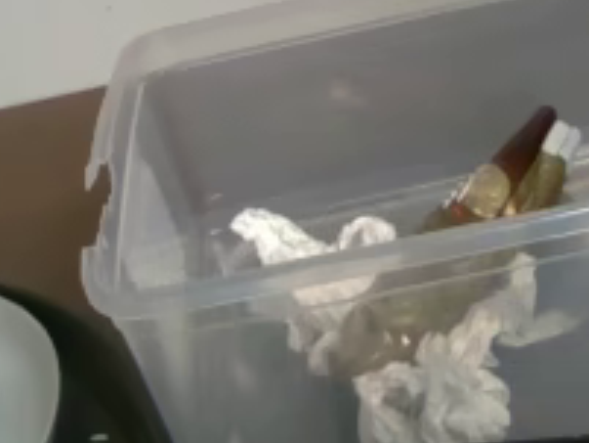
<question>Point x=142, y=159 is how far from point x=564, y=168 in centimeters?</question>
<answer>17.8 cm</answer>
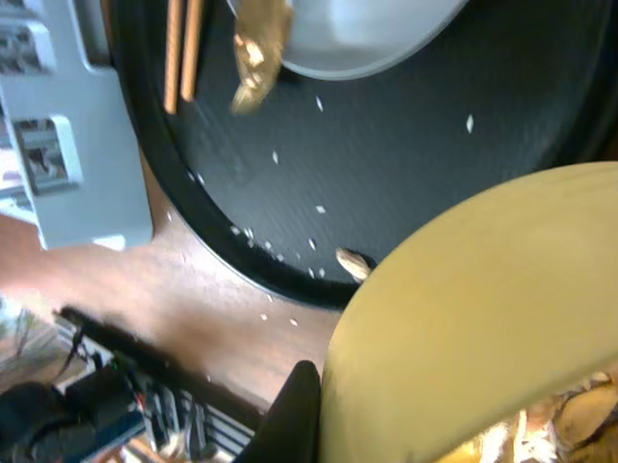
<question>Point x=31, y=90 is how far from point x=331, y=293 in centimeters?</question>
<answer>28.4 cm</answer>
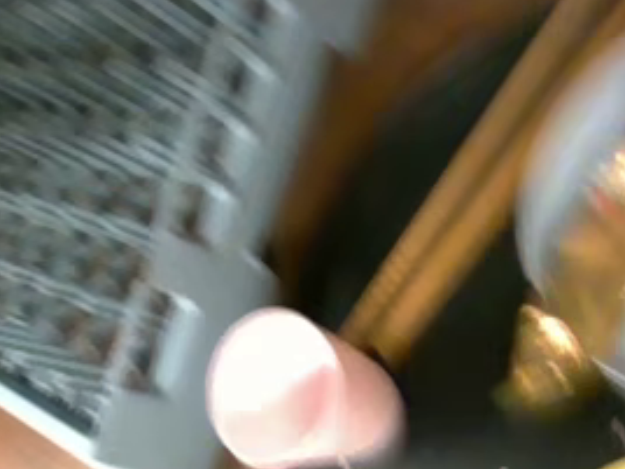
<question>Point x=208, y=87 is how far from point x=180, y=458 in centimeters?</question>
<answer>22.8 cm</answer>
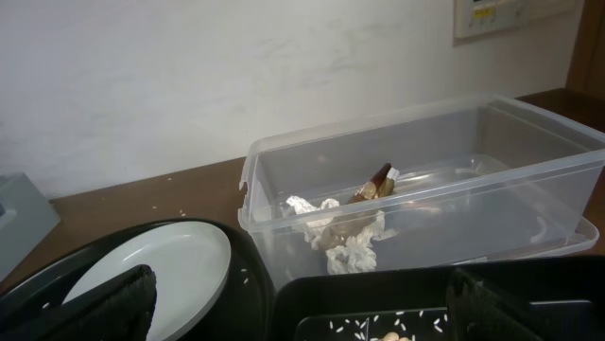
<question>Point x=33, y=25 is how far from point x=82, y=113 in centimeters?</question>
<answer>15.1 cm</answer>
